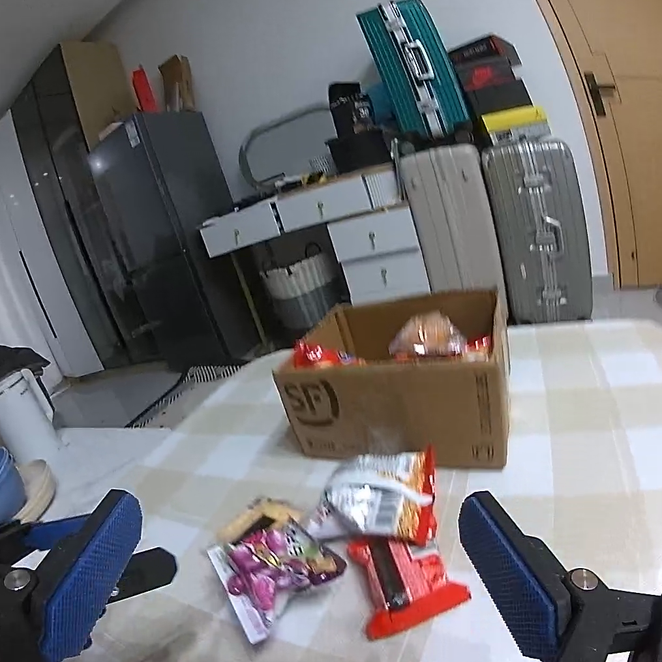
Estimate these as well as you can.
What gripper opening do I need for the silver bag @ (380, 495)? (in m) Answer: About 0.090 metres, judging by the image.
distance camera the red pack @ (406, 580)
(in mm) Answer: About 239 millimetres from the camera.
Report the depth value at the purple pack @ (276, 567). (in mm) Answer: Roughly 259 millimetres.
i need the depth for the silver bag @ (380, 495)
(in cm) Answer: Maybe 29.4 centimetres.
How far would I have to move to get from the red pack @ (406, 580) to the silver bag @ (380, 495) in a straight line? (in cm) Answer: Somewhere around 7.3 centimetres.
